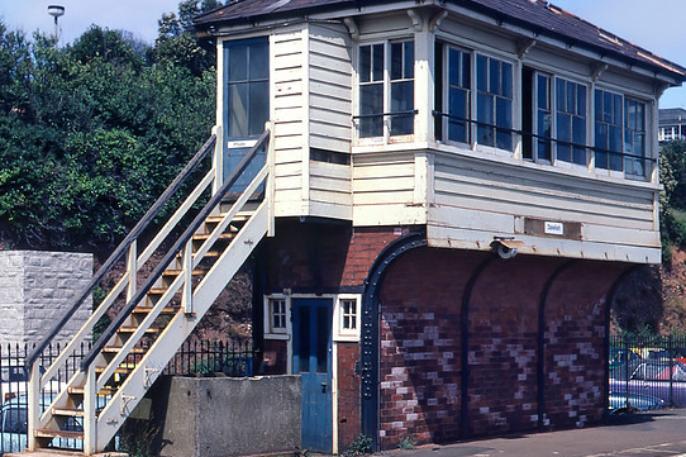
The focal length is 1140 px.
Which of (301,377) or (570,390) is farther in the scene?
(570,390)

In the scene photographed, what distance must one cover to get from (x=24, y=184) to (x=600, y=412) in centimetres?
1658

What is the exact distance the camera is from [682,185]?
5246 centimetres

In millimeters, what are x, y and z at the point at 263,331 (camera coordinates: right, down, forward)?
(-1175, 1525, 17046)

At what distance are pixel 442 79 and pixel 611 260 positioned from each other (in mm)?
5335

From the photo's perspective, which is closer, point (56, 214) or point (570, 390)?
point (570, 390)

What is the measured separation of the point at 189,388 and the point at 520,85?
7.18 metres

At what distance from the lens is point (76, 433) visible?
45.5ft

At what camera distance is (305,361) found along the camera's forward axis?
54.1ft

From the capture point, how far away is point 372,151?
16002mm

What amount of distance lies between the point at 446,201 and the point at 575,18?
7183 millimetres

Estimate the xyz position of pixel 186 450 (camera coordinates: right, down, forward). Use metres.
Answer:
(-1.94, 2.74, 14.24)

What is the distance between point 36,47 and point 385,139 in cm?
2174

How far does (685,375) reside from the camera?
26945 mm

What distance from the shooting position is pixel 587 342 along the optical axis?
20.6 metres

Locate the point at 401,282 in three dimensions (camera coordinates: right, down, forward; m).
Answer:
(0.84, 0.78, 16.27)

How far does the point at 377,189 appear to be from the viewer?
15973 millimetres

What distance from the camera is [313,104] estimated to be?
51.5ft

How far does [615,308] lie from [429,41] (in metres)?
31.4

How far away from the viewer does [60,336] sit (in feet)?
92.3

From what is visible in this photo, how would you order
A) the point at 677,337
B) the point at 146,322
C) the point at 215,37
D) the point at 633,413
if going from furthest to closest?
the point at 677,337 > the point at 633,413 > the point at 215,37 > the point at 146,322

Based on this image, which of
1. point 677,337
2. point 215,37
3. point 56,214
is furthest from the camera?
point 677,337
